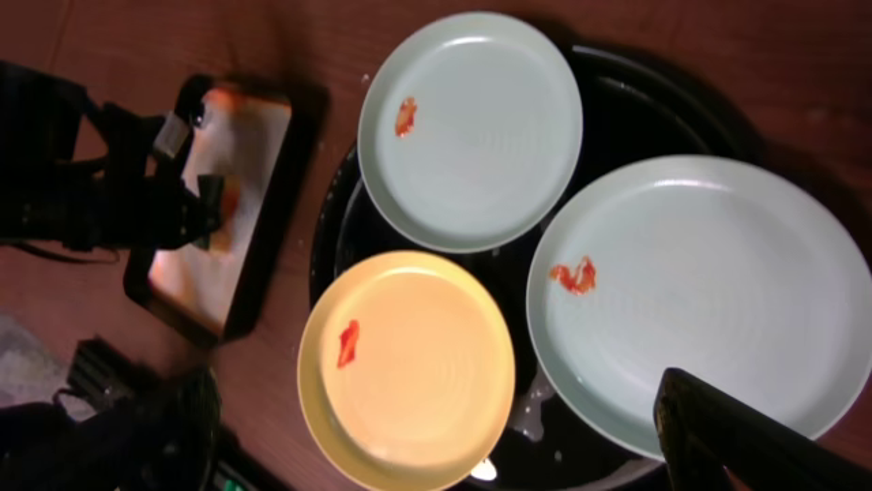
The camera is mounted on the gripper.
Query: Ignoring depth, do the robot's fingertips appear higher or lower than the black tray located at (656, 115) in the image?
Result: lower
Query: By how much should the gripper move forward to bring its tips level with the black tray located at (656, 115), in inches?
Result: 10.0
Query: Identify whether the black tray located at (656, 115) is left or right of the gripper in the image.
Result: right
